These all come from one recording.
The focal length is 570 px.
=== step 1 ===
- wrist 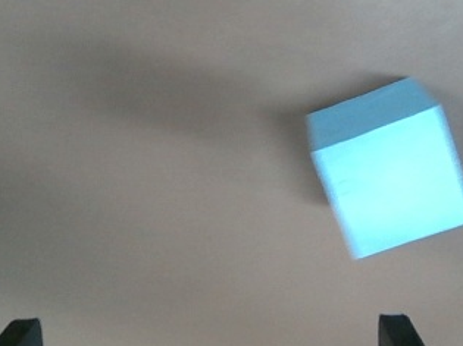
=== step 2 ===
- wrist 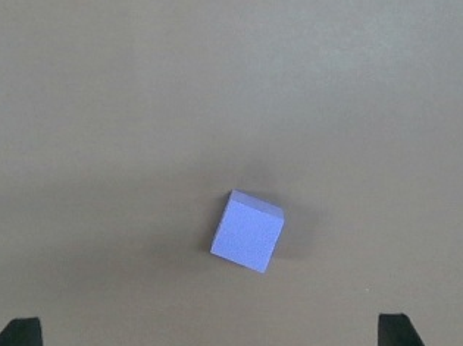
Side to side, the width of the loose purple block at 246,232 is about 0.063 metres.
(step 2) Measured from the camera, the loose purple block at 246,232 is 0.586 metres away.
